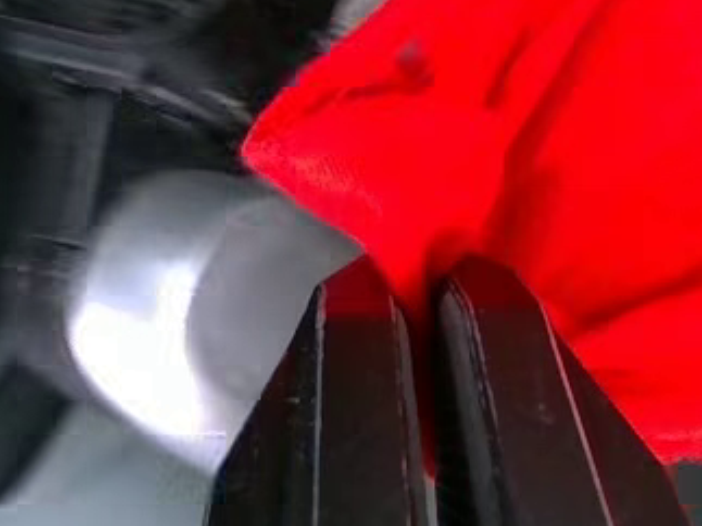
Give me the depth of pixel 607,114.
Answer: 10.2 cm
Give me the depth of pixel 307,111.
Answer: 9.0 cm
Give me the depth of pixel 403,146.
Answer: 8.8 cm
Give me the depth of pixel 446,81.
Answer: 9.3 cm
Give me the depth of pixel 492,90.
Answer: 9.7 cm
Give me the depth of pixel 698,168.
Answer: 10.1 cm
